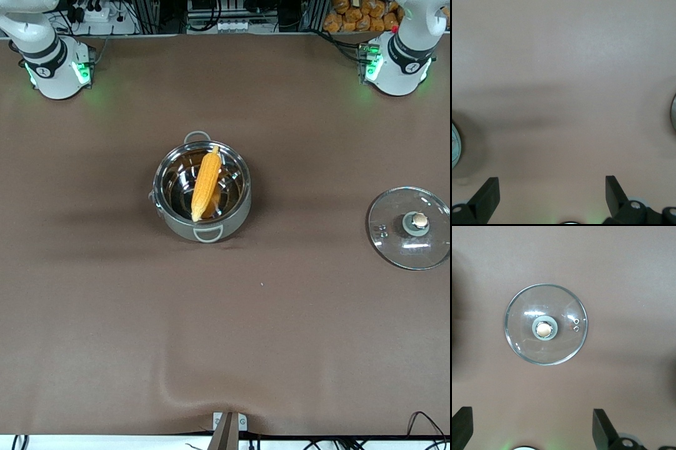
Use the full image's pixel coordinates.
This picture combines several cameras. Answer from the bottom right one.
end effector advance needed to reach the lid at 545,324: 37.9cm
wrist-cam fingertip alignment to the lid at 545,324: 0.9cm to the right, 7.7cm up
